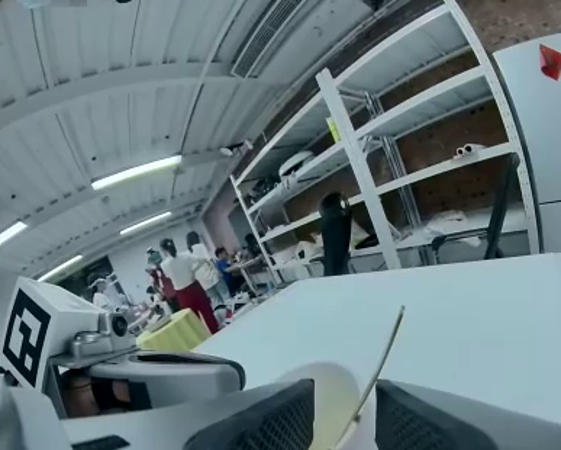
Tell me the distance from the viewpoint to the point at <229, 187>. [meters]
4.72m from the camera.
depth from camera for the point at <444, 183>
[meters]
About 1.52m.
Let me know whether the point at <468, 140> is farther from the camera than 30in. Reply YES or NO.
YES.
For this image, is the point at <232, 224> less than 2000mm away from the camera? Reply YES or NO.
NO.
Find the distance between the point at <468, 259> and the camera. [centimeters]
Depth: 137cm.
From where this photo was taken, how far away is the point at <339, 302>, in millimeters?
About 459mm.
